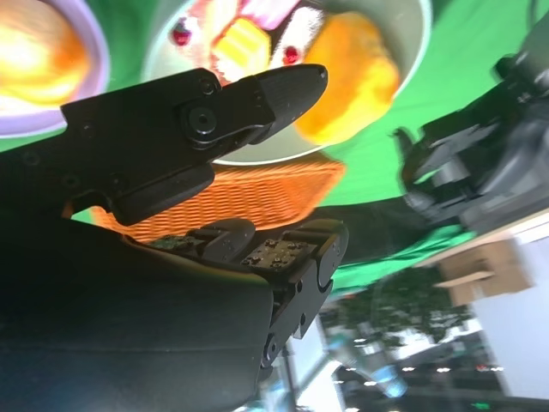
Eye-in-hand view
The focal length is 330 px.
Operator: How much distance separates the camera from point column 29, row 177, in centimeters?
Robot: About 6.2 cm.
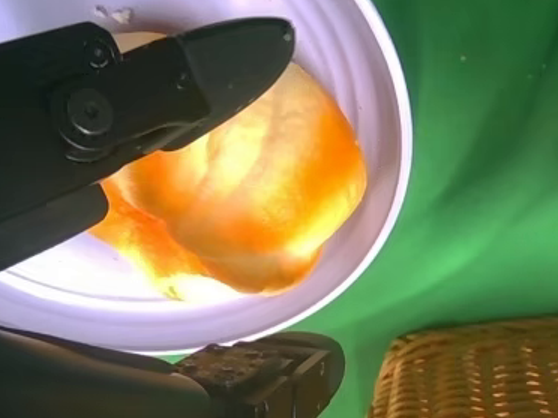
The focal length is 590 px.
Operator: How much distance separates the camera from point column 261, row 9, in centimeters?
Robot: About 16.4 cm.
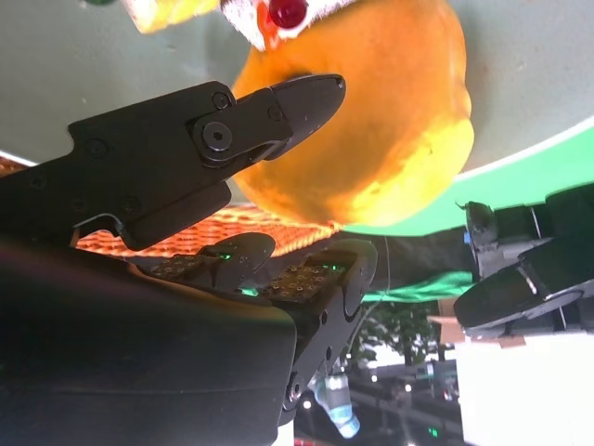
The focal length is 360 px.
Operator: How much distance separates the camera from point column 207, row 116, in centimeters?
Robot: About 7.9 cm.
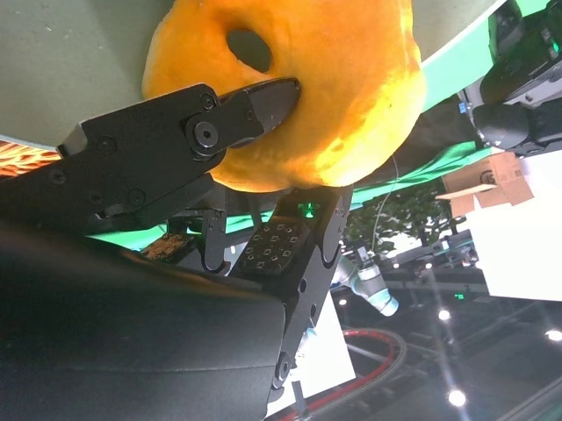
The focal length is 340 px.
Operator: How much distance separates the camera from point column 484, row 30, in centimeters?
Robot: About 38.9 cm.
